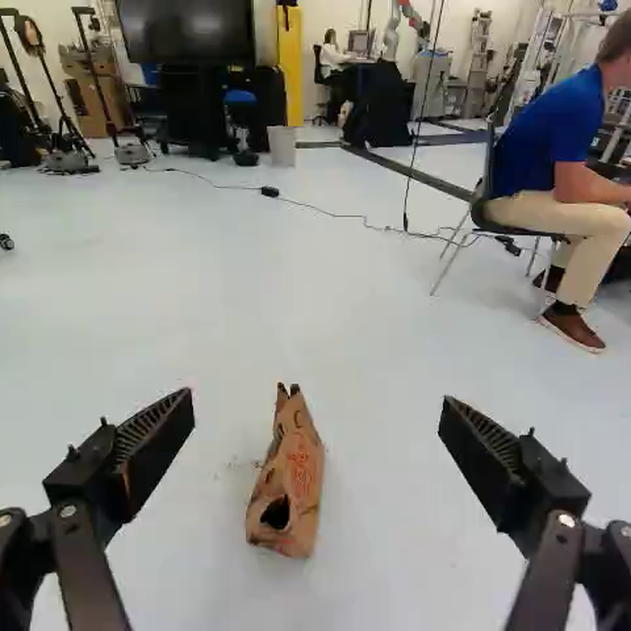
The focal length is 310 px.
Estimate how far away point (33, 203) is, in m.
2.812
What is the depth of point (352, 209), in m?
2.816
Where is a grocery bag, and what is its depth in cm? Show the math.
Pixel: (300, 473)
Edge pixels: (278, 552), (296, 385)
Size in the image = √((296 - 278)² + (552 - 385)²) = 168 px
Actual size ≈ 42.7 cm
Depth = focal length · actual size / size in the image = 310 · 42.7 / 168 = 78.8 cm
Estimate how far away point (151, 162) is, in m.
3.964
